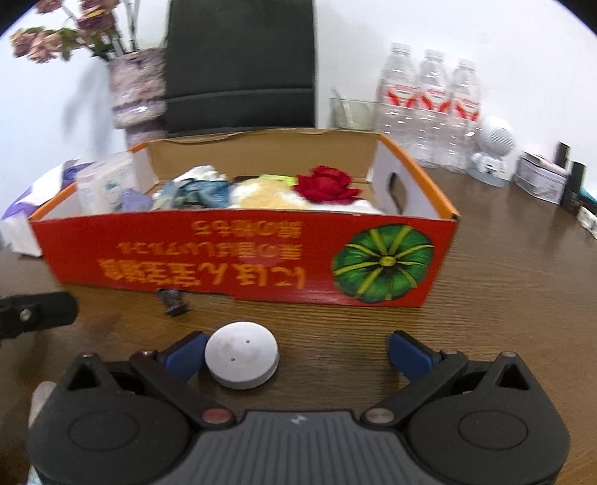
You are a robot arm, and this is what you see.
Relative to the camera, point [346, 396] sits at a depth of 13.0 cm.
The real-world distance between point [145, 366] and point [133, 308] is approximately 12.3 cm.
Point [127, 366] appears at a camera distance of 7.7 cm.
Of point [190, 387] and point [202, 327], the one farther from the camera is point [202, 327].
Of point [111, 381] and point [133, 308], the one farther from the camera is point [133, 308].
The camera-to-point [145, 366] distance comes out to 7.4 cm.
